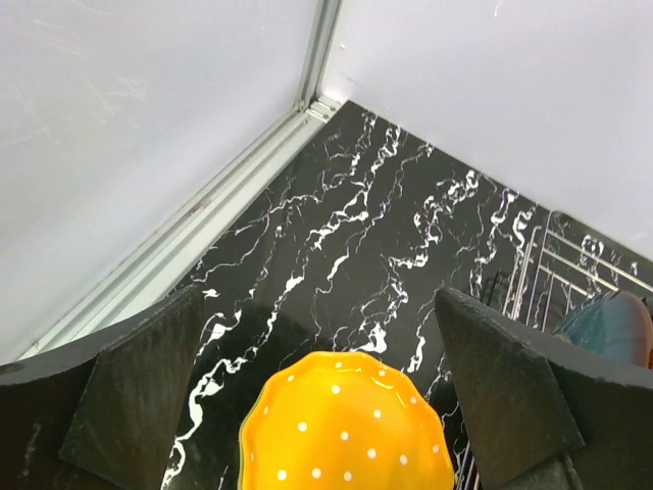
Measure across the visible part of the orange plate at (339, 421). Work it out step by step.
Real span ≈ 18.9 cm
Edges: (245, 421), (440, 421)
Span in the image = 440 − 245 = 195 px
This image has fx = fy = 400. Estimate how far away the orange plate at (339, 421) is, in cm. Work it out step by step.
Distance from the camera = focal length × real span / span in the image = 400 × 18.9 / 195 = 38.8 cm
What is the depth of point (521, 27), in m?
0.545
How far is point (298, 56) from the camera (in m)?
0.656
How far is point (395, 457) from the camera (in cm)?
37.2
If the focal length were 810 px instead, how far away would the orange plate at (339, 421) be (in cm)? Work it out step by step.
Distance from the camera = focal length × real span / span in the image = 810 × 18.9 / 195 = 78.5 cm
